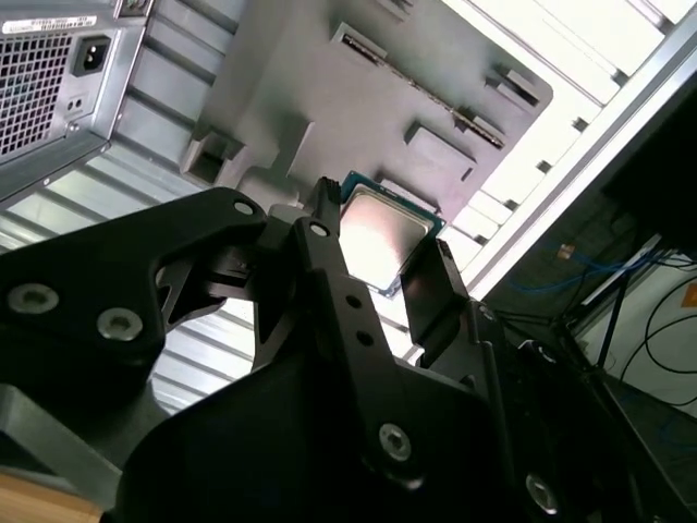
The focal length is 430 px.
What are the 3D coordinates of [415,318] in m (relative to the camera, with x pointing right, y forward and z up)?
(0.022, 0.141, -0.020)

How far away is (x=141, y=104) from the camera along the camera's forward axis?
0.329 metres

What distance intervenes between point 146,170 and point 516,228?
0.319m

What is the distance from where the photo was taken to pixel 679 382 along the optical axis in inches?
56.85

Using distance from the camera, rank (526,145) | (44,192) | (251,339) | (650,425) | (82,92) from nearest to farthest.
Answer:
1. (82,92)
2. (526,145)
3. (44,192)
4. (251,339)
5. (650,425)

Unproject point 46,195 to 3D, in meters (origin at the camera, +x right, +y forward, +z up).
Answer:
(-0.260, 0.369, 0.055)

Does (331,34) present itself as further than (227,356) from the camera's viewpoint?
No

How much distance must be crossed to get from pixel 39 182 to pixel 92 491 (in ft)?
0.869

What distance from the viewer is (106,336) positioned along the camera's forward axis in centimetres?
6.2

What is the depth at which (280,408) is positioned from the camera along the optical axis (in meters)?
0.068

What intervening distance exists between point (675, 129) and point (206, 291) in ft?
4.591

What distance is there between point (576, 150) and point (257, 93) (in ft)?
0.831

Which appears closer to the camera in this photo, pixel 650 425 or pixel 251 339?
pixel 251 339

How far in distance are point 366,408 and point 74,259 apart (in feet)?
0.176

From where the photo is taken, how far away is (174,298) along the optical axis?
94 mm

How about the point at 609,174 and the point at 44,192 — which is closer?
the point at 44,192

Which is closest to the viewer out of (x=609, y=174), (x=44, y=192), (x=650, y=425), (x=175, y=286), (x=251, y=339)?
(x=175, y=286)

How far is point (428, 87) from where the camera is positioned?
1.027ft

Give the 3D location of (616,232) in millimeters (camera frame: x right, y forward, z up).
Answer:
(824, 1307, 81)

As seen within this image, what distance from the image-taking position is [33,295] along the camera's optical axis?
63 mm

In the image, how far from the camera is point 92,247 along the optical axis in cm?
7.5

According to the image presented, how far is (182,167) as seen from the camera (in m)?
0.307

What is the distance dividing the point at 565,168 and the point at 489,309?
27.9cm
